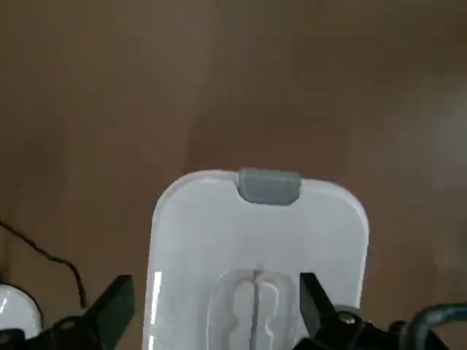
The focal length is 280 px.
Operator: How far past the fingertips, in the pointing direction, is the lid at (236, 236)?
Robot: 0.141 m.
Operator: how far is the lid at (236, 236) off the gripper centerline, left or right?
Robot: Right: 0.010 m.
